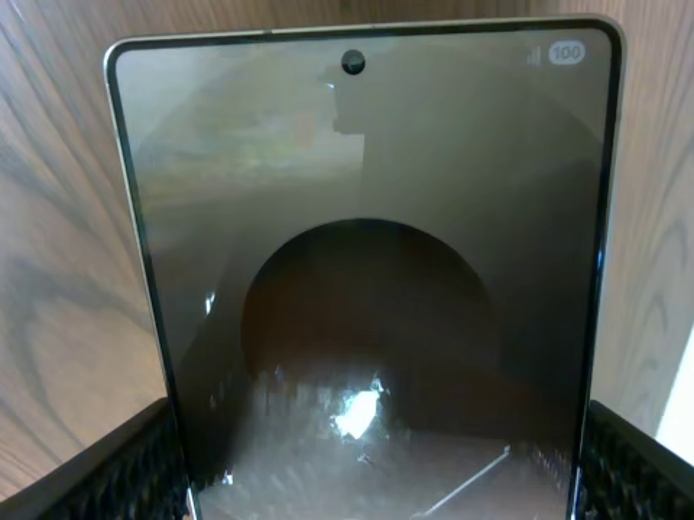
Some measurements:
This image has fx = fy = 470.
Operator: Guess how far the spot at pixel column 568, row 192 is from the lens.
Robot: Close to 2.8in.
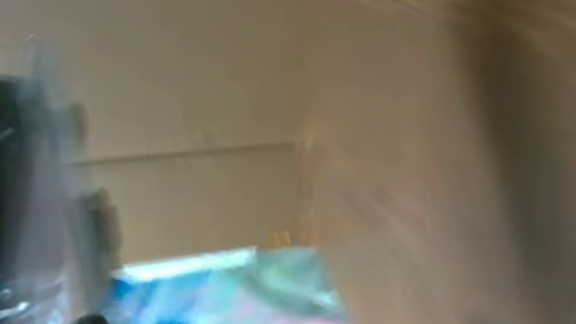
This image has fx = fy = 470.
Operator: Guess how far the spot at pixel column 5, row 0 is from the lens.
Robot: Close to 24.7in.
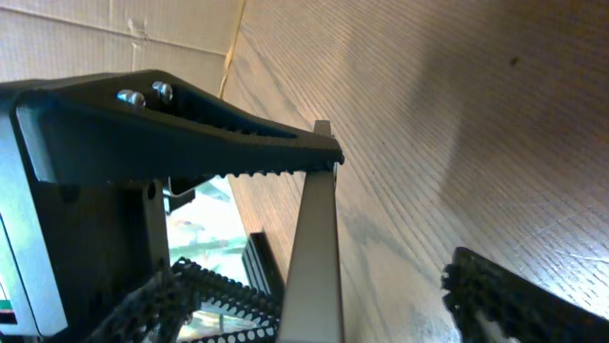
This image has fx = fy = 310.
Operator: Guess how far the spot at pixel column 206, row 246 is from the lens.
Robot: Close to 40.1in.
